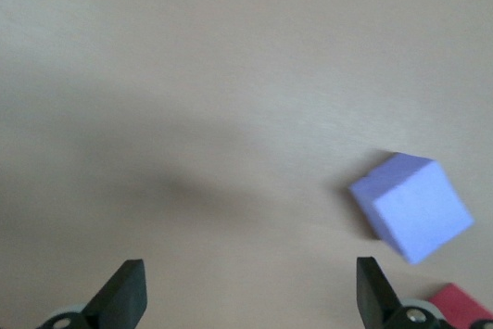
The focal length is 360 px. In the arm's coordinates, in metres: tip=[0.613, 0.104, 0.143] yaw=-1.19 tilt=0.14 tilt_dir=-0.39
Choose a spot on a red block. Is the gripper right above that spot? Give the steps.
Red block: pixel (461, 310)
Where the gripper would land: (245, 197)
Error right in the image: about 0.181 m
Error up in the image: about -0.098 m
Image right, in the arm's axes = (cos(yaw), sin(yaw)) = (cos(-1.19), sin(-1.19)) = (0.372, -0.928)
Image up, in the arm's axes = (-sin(yaw), cos(yaw)) = (0.928, 0.372)
Move = error right * image right + error up * image up = 0.181 * (0.372, -0.928) + (-0.098) * (0.928, 0.372) = (-0.024, -0.204) m
Target = tip + move = (0.613, 0.104) + (-0.024, -0.204) = (0.589, -0.100) m
Length of the move = sqrt((-0.024)^2 + (-0.204)^2) = 0.205 m
Lined up (within 0.02 m)? 0.205 >= 0.02, so no
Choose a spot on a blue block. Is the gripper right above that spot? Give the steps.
Blue block: pixel (410, 204)
Where the gripper would land: (245, 197)
Error right in the image: about 0.124 m
Error up in the image: about 0.001 m
Image right, in the arm's axes = (cos(yaw), sin(yaw)) = (cos(-1.19), sin(-1.19)) = (0.372, -0.928)
Image up, in the arm's axes = (-sin(yaw), cos(yaw)) = (0.928, 0.372)
Move = error right * image right + error up * image up = 0.124 * (0.372, -0.928) + 0.001 * (0.928, 0.372) = (0.047, -0.115) m
Target = tip + move = (0.613, 0.104) + (0.047, -0.115) = (0.660, -0.011) m
Length of the move = sqrt(0.047^2 + (-0.115)^2) = 0.124 m
Lined up (within 0.02 m)? 0.124 >= 0.02, so no
